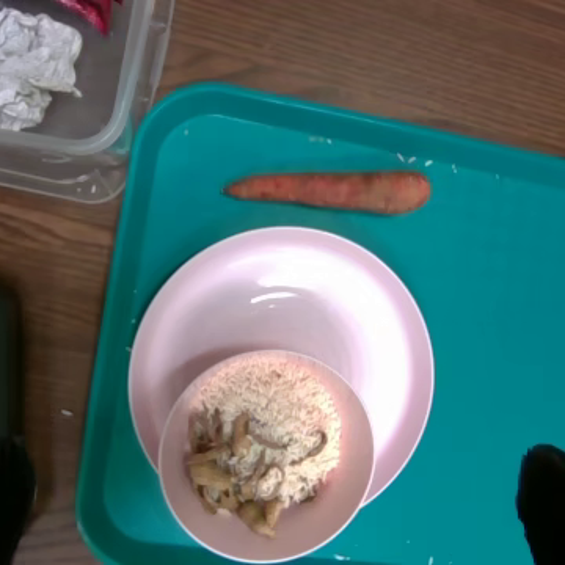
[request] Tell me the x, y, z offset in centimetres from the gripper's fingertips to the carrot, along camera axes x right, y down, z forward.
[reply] 6.3, -8.8, 20.9
